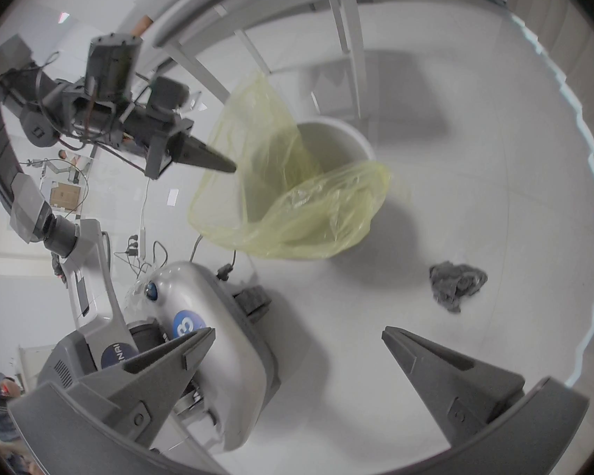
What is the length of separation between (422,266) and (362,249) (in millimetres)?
160

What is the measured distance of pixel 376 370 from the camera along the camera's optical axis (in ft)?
1.309

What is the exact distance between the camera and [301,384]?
0.462 meters

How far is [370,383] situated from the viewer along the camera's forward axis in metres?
0.397

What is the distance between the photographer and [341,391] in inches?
16.54

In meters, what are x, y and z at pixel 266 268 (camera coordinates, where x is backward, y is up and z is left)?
(-0.539, -0.092, 0.092)

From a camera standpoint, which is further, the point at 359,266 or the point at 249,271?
the point at 249,271

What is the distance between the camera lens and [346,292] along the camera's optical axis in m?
0.454

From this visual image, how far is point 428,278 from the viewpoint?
1.260 feet

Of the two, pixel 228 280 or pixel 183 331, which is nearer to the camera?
pixel 183 331

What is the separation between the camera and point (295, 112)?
557 mm

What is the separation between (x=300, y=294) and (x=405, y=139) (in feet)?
1.749

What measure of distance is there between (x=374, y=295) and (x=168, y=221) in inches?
34.89

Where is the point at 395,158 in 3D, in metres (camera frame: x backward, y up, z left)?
(-0.435, 0.217, -0.269)

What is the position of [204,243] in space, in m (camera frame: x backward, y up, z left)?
(-0.638, -0.023, 0.351)

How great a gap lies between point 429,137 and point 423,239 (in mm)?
293

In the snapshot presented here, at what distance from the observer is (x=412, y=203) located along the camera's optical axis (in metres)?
0.414

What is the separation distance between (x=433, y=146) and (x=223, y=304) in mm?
660

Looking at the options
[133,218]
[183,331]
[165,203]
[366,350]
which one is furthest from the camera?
[133,218]

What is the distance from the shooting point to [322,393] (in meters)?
0.437

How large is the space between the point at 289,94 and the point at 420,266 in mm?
717

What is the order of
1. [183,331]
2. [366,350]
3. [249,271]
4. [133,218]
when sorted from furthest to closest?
[133,218] > [249,271] > [366,350] > [183,331]

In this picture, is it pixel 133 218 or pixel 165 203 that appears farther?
pixel 133 218
